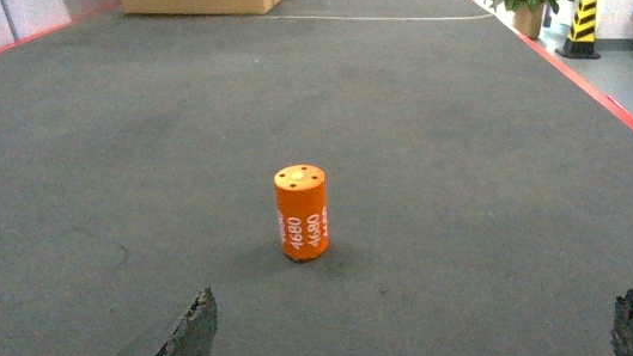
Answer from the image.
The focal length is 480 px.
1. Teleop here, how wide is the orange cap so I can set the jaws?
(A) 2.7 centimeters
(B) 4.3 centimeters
B
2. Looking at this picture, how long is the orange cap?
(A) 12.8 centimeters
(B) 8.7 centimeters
B
